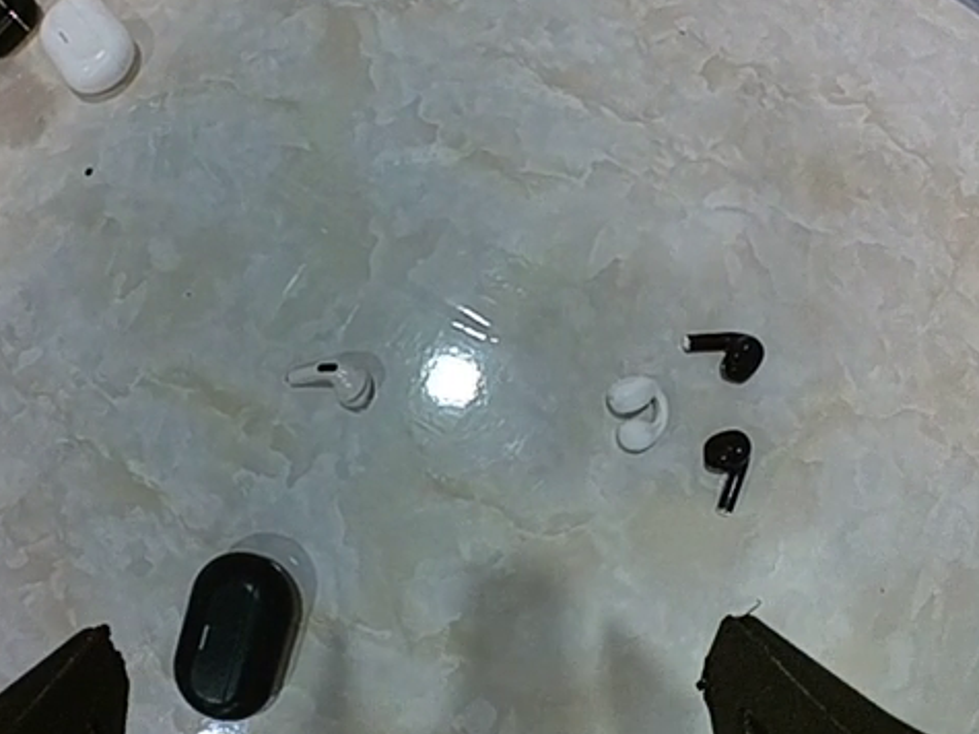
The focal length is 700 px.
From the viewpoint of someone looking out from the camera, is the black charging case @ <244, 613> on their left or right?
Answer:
Left.
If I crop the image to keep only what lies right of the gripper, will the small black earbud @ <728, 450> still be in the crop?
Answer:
Yes.
